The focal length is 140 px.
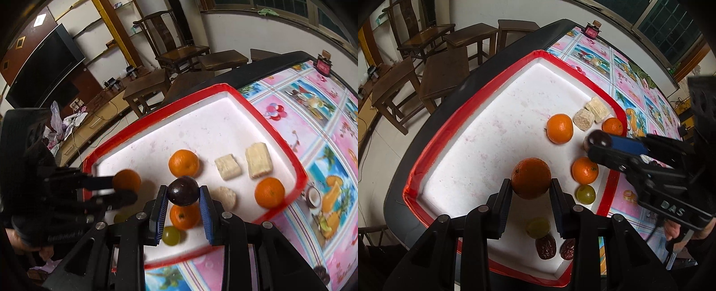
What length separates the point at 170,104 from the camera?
214mm

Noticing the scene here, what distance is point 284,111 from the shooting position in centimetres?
19.1

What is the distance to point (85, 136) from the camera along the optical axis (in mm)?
1427

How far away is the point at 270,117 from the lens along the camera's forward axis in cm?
19.5

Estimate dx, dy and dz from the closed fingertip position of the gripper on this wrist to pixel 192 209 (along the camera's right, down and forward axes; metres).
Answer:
(0.009, 0.023, 0.008)

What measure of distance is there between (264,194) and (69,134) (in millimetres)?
1905

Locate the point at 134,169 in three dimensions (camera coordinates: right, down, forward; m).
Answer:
(-0.075, 0.024, 0.208)

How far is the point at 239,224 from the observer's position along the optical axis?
0.220 ft

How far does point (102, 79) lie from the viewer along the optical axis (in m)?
1.428

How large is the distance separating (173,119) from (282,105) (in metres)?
0.209

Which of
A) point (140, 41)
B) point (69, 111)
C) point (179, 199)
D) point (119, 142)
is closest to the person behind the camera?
point (179, 199)

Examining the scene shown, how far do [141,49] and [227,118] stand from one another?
185.9 cm

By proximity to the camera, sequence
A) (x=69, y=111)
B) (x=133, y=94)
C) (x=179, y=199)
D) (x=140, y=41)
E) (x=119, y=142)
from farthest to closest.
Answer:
1. (x=69, y=111)
2. (x=140, y=41)
3. (x=133, y=94)
4. (x=119, y=142)
5. (x=179, y=199)

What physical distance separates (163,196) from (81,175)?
0.389 feet

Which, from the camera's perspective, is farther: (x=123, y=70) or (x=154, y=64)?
(x=154, y=64)

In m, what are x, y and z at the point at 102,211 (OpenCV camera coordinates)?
(-0.074, 0.053, 0.103)

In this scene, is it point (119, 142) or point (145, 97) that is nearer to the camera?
point (119, 142)

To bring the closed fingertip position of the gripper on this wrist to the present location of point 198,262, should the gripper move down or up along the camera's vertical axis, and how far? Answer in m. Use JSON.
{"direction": "down", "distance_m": 0.096}

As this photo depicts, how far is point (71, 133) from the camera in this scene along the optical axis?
4.188 ft

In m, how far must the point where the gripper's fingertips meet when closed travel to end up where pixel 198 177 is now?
0.051

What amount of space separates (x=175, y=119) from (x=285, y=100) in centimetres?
22.4

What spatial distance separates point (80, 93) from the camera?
137.4cm

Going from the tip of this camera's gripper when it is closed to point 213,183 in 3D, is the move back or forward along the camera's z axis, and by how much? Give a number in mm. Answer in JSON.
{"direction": "forward", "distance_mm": 38}

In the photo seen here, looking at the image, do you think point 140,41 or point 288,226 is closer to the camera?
point 288,226

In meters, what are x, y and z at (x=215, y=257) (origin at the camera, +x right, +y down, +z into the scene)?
(0.039, 0.124, 0.127)

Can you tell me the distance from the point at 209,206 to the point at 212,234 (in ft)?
0.080

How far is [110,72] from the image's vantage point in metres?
1.419
